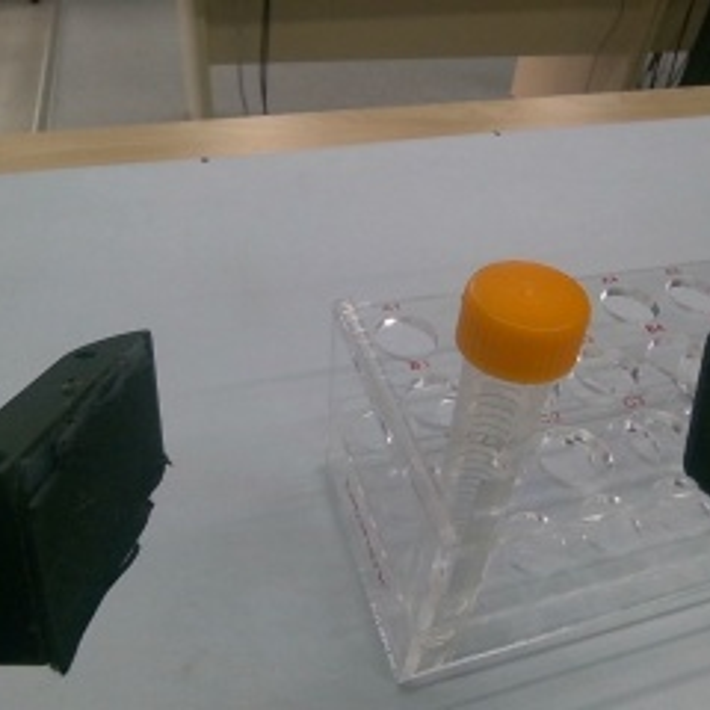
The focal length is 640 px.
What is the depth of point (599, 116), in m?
0.531
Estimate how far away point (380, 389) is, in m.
0.157
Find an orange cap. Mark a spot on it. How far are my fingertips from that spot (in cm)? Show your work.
Where the fingertips would meet: at (414, 366), depth ≈ 11.2 cm
Orange cap: at (525, 303), depth ≈ 10.5 cm
Forward = object depth - fingertip depth = 10.5 - 11.2 = -0.7 cm
Right of the fingertips ≈ 1.7 cm
Down from the fingertips ≈ -1.0 cm
Total distance = √(forward² + right² + down²) = √((-0.7)² + 1.7² + (-1.0)²) = 2.1 cm
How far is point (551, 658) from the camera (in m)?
0.182
